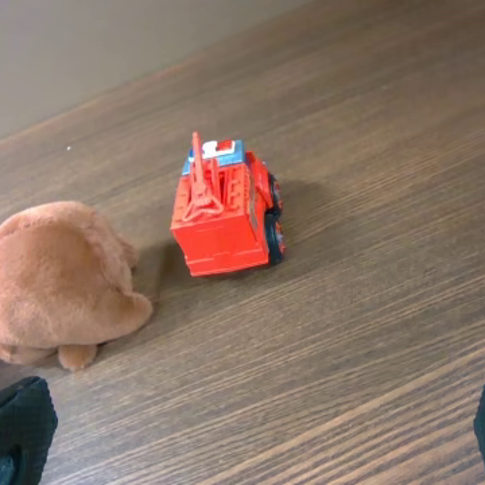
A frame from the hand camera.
Seen from in front of a backlit sign showing this photo, does the plush at pixel (59, 303) appear to the left or right of the red toy truck at pixel (228, 209)?
Left
If the arm reached for the image centre instead of the plush at pixel (59, 303), which way would it be off from the plush at pixel (59, 303), right or left?
Right
